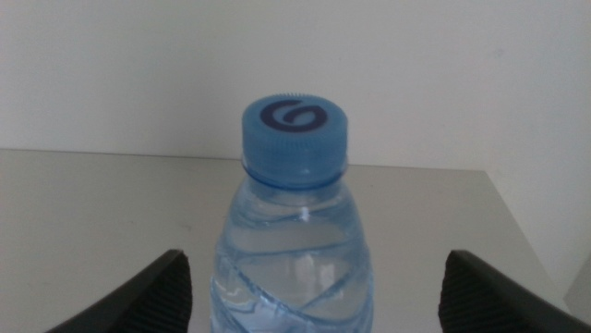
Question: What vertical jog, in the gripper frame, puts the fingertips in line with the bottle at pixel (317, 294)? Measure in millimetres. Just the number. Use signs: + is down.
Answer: 99

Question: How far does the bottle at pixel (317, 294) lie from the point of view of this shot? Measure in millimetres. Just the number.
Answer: 267

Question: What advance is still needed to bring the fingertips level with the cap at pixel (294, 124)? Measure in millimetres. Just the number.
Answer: 259

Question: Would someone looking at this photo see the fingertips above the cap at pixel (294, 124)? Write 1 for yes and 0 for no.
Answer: 0

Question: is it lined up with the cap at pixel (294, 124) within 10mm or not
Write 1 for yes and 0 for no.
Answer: 0

